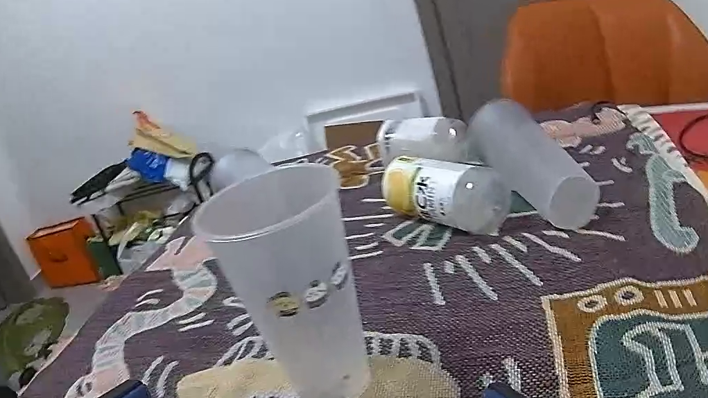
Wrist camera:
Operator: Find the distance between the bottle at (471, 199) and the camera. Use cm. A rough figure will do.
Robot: About 45 centimetres.
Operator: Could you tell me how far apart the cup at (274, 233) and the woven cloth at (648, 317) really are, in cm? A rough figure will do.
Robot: About 26 centimetres.
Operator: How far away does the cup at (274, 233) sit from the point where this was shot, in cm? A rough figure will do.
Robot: About 26 centimetres.
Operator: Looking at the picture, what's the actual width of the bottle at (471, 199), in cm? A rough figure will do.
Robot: About 6 centimetres.
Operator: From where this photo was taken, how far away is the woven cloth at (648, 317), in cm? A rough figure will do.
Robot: About 30 centimetres.
